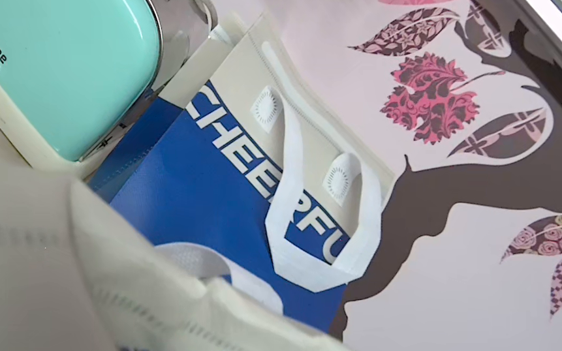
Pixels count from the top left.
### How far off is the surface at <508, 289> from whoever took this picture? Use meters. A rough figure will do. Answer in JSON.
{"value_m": 0.52}

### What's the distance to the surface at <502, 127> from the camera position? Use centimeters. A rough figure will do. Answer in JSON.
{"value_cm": 49}

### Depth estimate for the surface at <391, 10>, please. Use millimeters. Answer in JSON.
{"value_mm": 499}

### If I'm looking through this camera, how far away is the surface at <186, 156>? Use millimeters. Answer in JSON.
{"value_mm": 298}

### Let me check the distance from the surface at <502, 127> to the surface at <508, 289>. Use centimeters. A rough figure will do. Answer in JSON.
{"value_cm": 15}

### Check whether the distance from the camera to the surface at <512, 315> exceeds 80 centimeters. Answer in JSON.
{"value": false}

